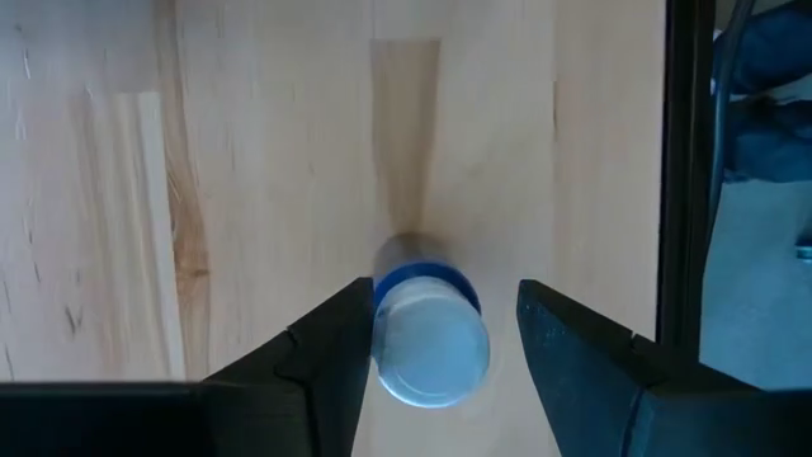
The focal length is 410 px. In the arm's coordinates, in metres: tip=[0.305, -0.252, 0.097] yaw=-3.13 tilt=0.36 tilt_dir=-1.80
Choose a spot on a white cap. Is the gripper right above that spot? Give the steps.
White cap: pixel (433, 349)
Spot straight below the gripper: (446, 303)
Offset right in the picture: about -0.006 m
Offset up in the picture: about -0.008 m
Picture right, in the arm's axes = (cos(yaw), sin(yaw)) = (cos(-3.13), sin(-3.13)) = (-1.000, -0.012)
Picture up, in the arm's axes = (-sin(yaw), cos(yaw)) = (0.012, -1.000)
Move = offset right * picture right + offset up * picture up = -0.006 * (-1.000, -0.012) + (-0.008) * (0.012, -1.000) = (0.006, 0.008) m
Goal = tip + move = (0.305, -0.252) + (0.006, 0.008) = (0.311, -0.244) m
Length of the move = sqrt(0.006^2 + 0.008^2) = 0.010 m
Lined up (within 0.02 m)? 0.010 < 0.02, so yes
